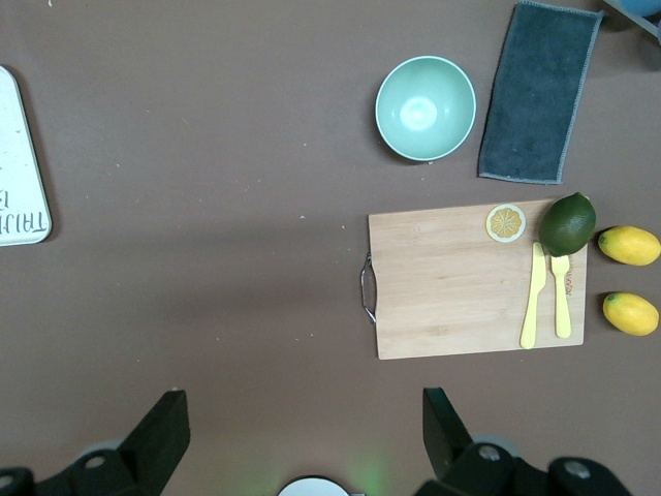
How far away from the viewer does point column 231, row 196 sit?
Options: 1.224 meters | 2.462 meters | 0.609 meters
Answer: 0.609 meters
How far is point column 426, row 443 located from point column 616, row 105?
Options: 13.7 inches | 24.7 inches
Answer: 24.7 inches
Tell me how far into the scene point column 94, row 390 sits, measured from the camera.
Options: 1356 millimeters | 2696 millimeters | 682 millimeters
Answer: 682 millimeters
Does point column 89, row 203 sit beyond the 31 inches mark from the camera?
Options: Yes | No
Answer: No
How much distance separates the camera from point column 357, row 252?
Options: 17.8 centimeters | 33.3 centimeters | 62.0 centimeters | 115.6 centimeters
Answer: 62.0 centimeters
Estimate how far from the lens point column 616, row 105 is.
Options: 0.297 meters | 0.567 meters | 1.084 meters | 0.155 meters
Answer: 0.567 meters
